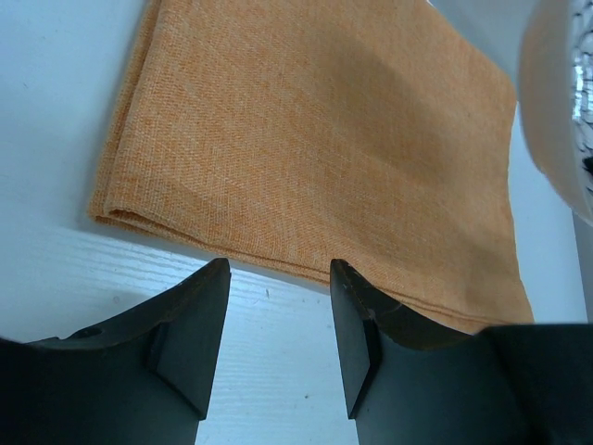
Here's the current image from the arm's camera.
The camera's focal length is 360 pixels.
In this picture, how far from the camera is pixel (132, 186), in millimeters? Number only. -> 161
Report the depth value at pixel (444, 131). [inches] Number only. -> 15.6
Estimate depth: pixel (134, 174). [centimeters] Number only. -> 16.4
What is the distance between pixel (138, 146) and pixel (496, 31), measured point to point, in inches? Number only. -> 22.5
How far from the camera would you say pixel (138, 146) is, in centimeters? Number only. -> 17.0
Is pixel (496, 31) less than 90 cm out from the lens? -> yes
